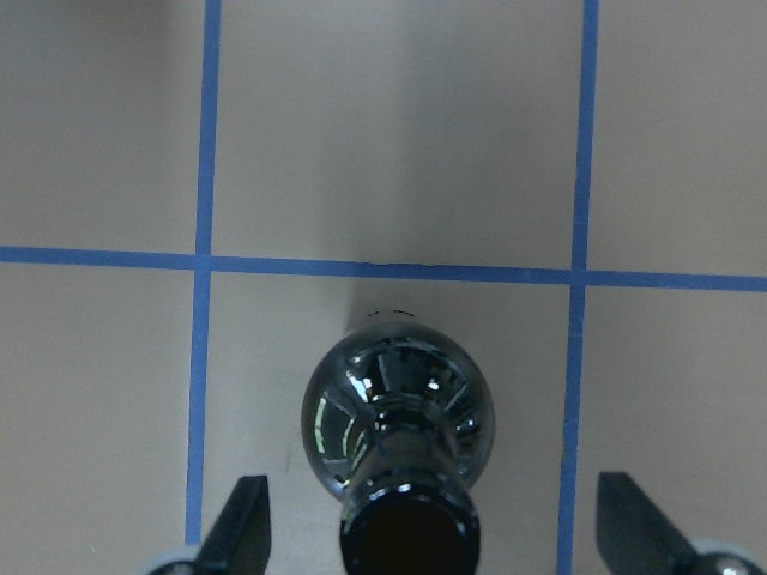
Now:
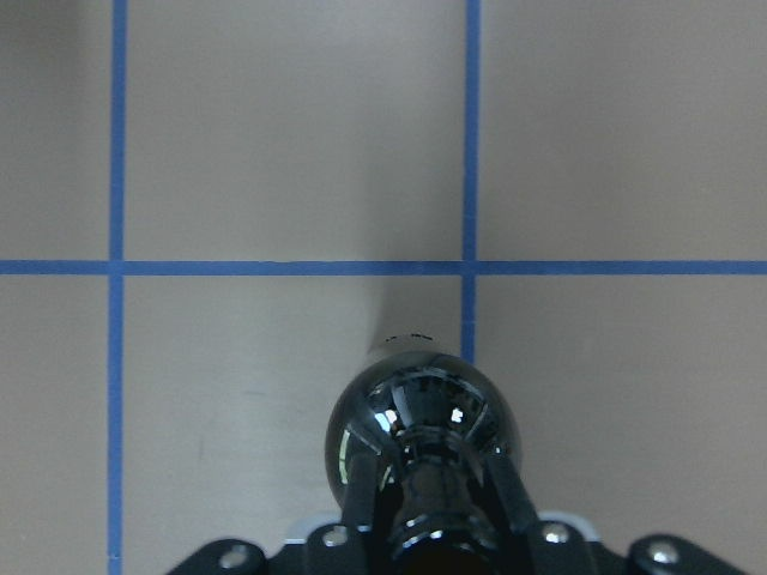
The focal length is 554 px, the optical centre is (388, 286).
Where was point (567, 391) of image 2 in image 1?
[676, 411]
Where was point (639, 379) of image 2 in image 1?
[752, 401]
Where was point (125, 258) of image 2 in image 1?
[212, 253]
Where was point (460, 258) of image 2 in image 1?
[569, 266]
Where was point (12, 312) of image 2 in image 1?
[91, 307]
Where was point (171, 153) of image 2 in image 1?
[268, 145]
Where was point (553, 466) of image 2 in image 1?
[658, 491]
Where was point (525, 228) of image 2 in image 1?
[639, 237]
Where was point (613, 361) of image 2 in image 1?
[725, 381]
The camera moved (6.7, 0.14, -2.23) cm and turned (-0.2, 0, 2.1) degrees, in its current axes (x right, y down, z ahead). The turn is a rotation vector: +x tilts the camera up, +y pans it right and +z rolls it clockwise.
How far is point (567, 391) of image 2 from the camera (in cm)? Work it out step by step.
In image 1: (676, 411)
Lens distortion: small
With the camera's turn undone = (676, 411) rotated by (0.2, 0, -2.1) degrees = (680, 398)
Shift in x = 680 - 567 = 113 px
Pixels from centre = 680 - 388 = 292 px
Depth = (focal length * move right - pixels from centre * move ahead) / shift = (554 * 6.7 - 292 * (-2.23)) / 113 = (3711.8 - (-651.16)) / 113 = 4362.96 / 113 = 38.6 cm
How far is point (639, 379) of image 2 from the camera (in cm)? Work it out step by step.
In image 1: (752, 401)
Lens distortion: small
With the camera's turn undone = (752, 401) rotated by (0.2, 0, -2.1) degrees = (756, 386)
Shift in x = 756 - 639 = 117 px
Pixels from centre = 756 - 388 = 368 px
Depth = (focal length * move right - pixels from centre * move ahead) / shift = (554 * 6.7 - 368 * (-2.23)) / 117 = (3711.8 - (-820.64)) / 117 = 4532.44 / 117 = 38.7 cm
